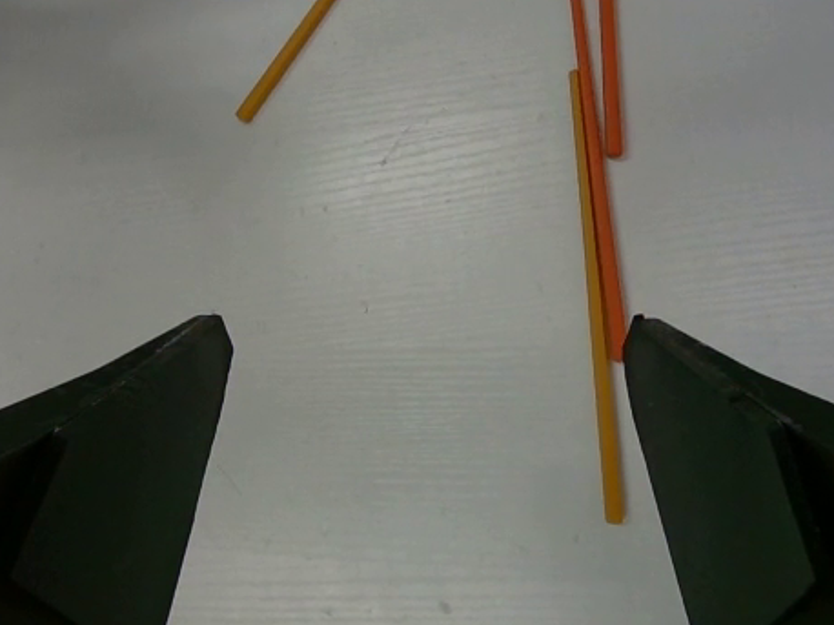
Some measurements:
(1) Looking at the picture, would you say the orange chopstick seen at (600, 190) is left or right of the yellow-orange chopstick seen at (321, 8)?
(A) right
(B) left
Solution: A
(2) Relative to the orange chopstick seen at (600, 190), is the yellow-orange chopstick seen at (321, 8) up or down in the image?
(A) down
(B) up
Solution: B
